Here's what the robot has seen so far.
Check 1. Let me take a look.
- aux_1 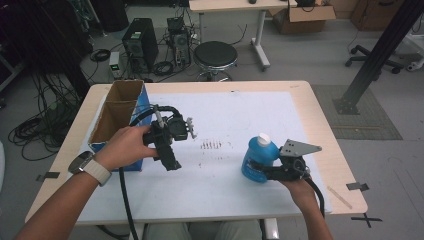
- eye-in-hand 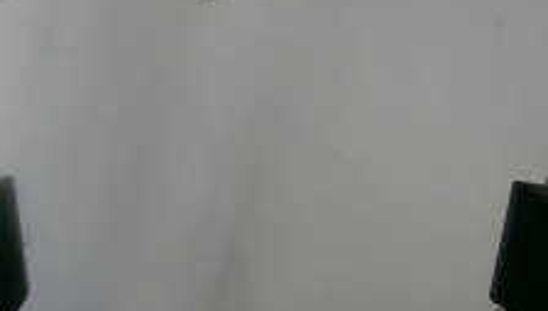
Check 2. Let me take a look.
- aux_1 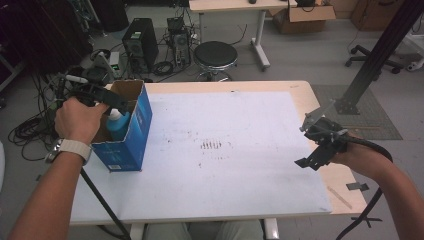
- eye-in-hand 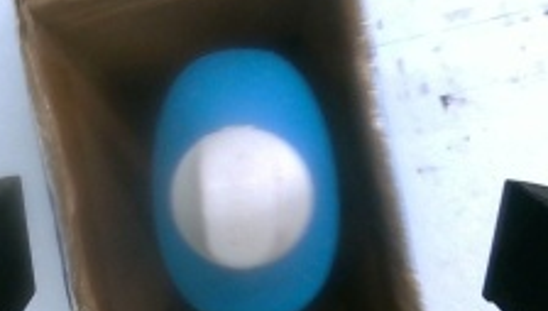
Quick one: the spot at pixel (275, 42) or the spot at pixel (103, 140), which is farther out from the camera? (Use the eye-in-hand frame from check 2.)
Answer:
The spot at pixel (275, 42) lies farther out.
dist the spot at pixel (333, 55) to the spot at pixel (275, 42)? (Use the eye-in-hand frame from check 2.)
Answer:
About 6.7 centimetres apart.
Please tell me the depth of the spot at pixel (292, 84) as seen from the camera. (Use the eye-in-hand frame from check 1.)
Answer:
23.6 centimetres or so.
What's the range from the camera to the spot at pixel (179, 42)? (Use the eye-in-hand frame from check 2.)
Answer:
The depth is 21.0 centimetres.
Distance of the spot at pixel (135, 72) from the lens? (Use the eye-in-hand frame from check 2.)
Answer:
Somewhere near 22.6 centimetres.
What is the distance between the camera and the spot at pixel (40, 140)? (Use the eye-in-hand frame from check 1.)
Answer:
Roughly 23.7 centimetres.
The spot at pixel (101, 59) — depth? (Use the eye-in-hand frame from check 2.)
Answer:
20.2 centimetres or so.
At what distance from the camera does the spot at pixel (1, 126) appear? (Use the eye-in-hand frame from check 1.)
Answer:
23.5 centimetres, roughly.
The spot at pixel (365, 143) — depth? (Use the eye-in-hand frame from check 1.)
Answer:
Roughly 24.0 centimetres from the viewpoint.
